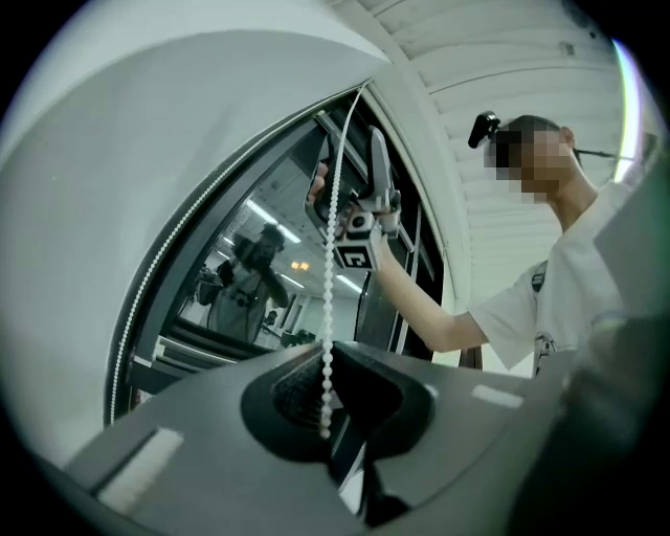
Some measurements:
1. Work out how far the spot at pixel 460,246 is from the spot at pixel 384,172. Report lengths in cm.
190.1
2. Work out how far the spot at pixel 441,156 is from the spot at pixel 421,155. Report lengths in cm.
15.9
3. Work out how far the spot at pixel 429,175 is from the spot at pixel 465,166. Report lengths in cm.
45.8
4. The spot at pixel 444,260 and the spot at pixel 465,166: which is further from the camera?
spot at pixel 444,260
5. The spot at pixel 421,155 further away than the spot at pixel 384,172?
Yes
